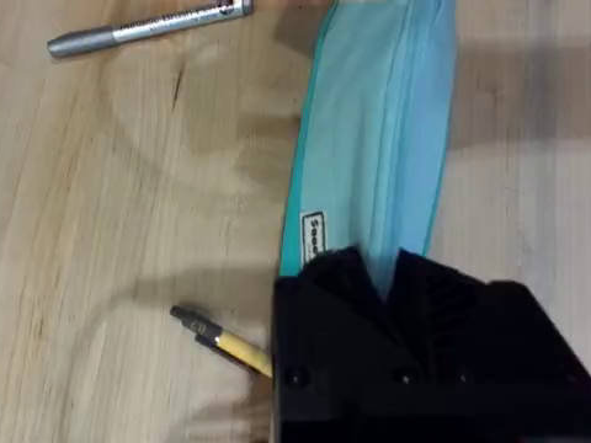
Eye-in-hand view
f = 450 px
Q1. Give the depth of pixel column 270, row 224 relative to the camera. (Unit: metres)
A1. ~0.283 m

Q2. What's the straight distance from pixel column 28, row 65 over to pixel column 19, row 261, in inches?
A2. ~5.4 in

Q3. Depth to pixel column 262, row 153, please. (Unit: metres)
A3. ~0.293 m

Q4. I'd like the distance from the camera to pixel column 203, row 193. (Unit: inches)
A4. ~11.2 in

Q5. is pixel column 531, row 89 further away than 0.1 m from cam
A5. Yes

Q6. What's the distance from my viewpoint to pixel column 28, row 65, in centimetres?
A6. ~30.1 cm

